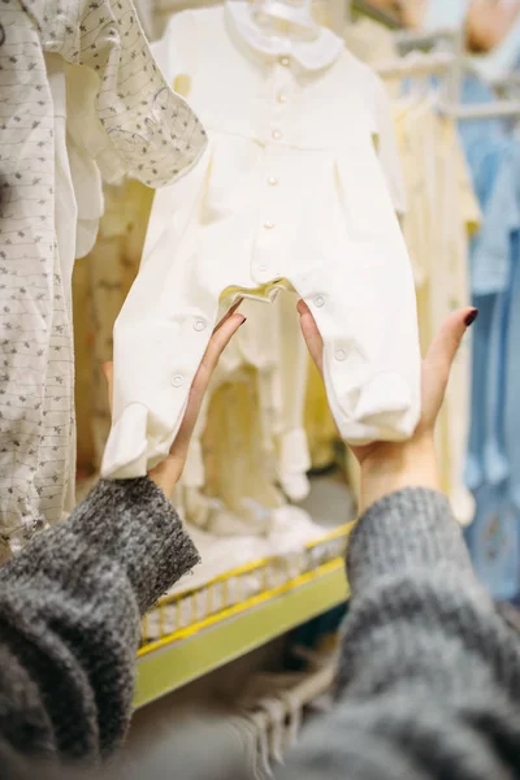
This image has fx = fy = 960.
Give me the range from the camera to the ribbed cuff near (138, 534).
0.763 m
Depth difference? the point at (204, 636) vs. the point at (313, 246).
0.180 m
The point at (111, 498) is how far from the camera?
0.778 m
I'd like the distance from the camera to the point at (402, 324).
0.866 m
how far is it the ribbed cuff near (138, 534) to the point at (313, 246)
0.339 m
